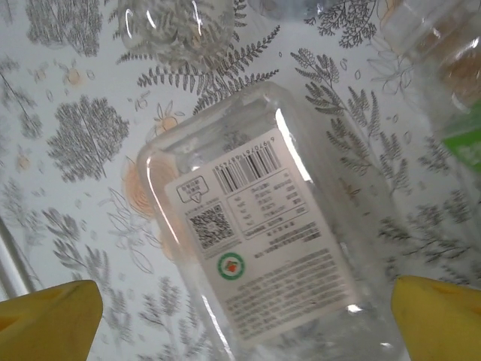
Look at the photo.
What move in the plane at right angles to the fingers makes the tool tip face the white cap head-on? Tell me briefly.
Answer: Translate 7.9 cm right and 8.3 cm up.
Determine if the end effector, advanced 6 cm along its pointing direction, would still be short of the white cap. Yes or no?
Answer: Yes.
